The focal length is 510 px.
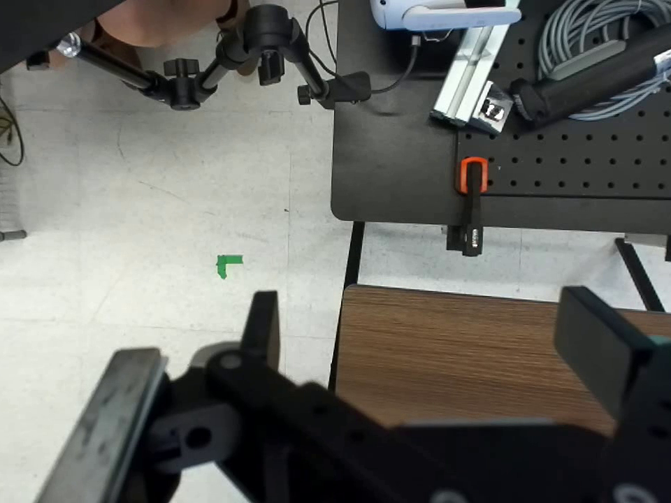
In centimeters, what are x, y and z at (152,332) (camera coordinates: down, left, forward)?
(24.8, 55.9, 155.9)

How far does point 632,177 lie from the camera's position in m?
0.56

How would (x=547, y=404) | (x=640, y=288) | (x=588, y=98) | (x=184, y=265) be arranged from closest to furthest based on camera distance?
1. (x=588, y=98)
2. (x=547, y=404)
3. (x=640, y=288)
4. (x=184, y=265)

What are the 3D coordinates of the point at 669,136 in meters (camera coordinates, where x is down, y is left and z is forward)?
(-0.124, -0.359, 0.553)

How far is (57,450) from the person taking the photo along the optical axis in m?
1.63

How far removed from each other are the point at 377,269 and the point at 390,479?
134.4cm

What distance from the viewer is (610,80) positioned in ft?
1.71

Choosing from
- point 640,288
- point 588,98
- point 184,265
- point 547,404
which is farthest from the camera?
point 184,265

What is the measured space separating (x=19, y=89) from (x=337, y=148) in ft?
4.57

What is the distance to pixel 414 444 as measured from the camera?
0.08 meters

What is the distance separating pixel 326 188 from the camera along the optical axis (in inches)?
57.21

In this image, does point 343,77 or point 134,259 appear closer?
point 343,77

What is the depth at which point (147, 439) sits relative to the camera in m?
0.09

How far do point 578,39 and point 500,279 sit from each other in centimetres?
89.0

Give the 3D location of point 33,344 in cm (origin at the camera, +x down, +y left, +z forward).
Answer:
(29.5, 95.1, 161.4)

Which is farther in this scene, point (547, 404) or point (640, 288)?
point (640, 288)

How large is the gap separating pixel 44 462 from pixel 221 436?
6.178 ft

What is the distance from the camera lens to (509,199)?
1.902 feet

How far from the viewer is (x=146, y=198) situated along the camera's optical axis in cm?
153.3

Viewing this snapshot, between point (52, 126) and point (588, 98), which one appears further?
point (52, 126)

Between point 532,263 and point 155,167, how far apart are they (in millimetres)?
1104

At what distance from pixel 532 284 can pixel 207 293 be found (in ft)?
3.01

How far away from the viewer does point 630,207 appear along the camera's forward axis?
1.845 ft
